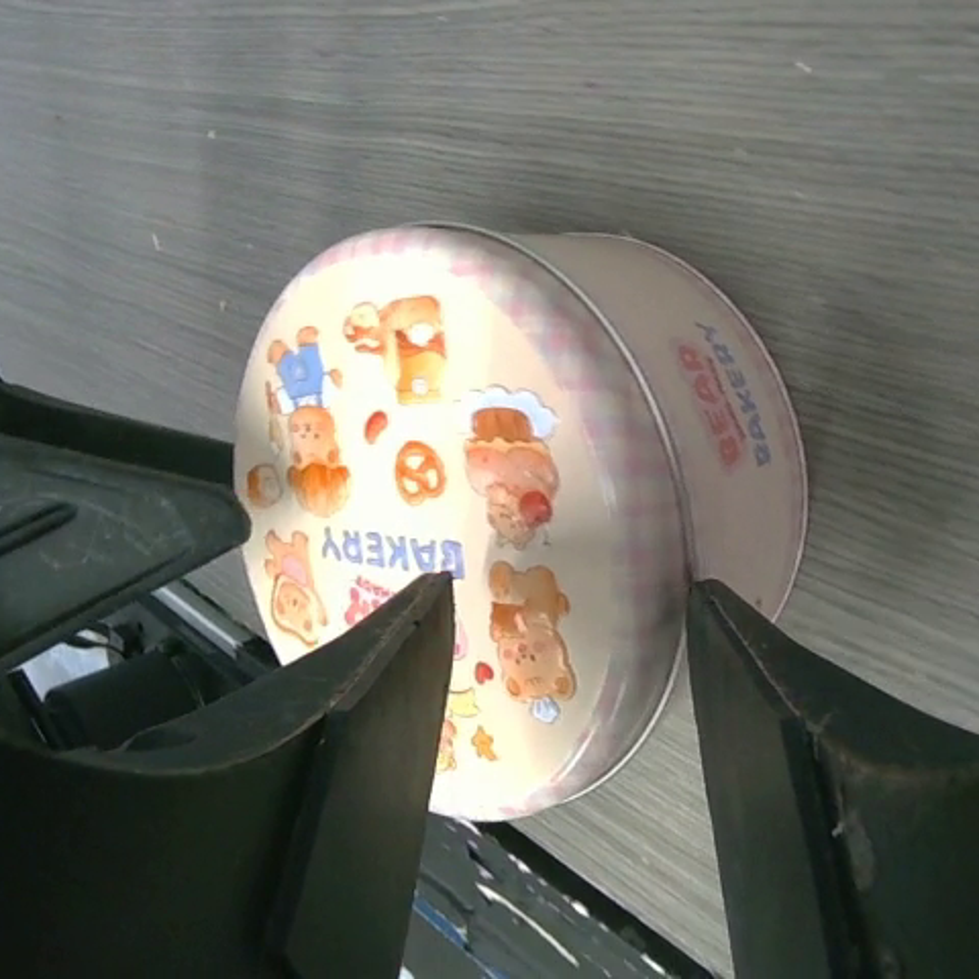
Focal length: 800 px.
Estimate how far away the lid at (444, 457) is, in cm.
16.3
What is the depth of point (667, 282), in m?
0.17
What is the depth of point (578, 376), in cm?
14.1
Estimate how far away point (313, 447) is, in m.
0.18
